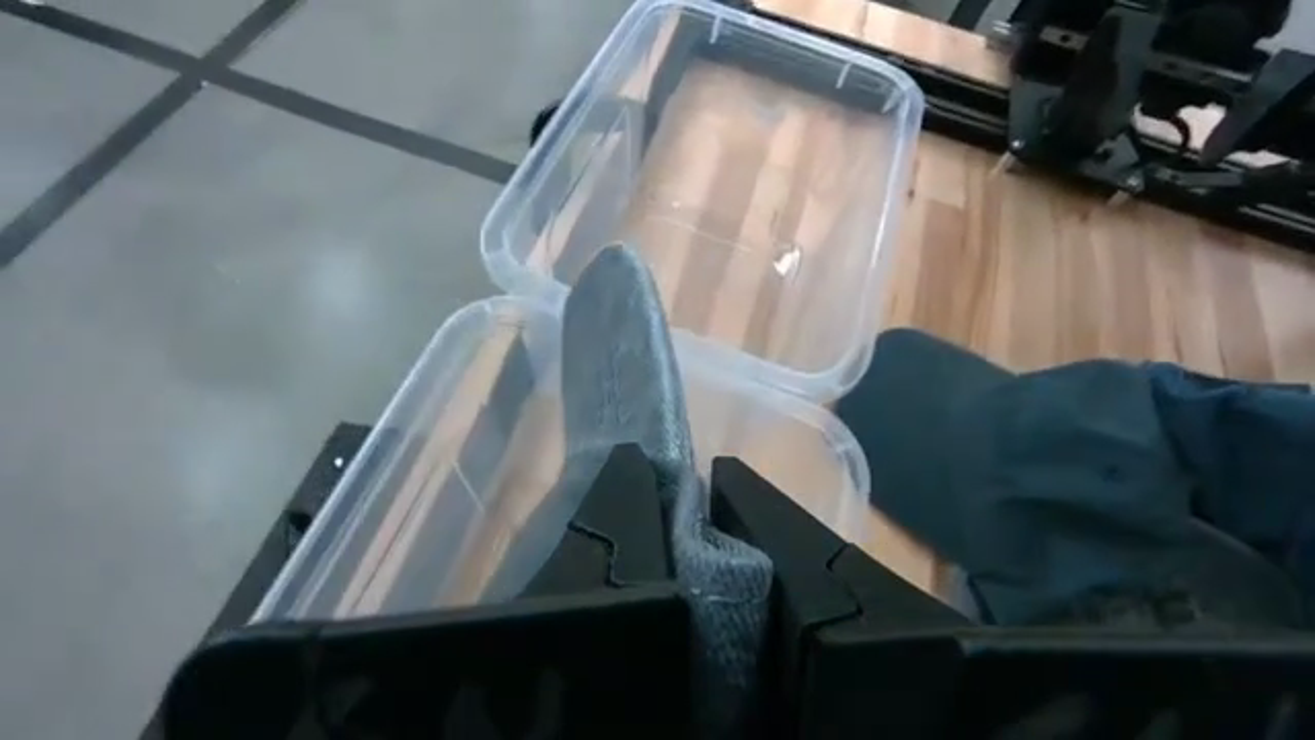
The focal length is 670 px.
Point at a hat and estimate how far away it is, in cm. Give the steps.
Position in the image: (1030, 473)
Edges: (1053, 610), (1092, 360)
Span in pixels = √((1092 − 1053)² + (610 − 360)²) = 253 px
Real span ≈ 15.0 cm
Distance from the camera = focal length × real span ÷ span in pixels = 670 × 15.0 ÷ 253 = 39.7 cm
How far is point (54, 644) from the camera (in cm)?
102.3
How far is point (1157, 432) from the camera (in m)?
0.378
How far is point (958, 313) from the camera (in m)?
0.523
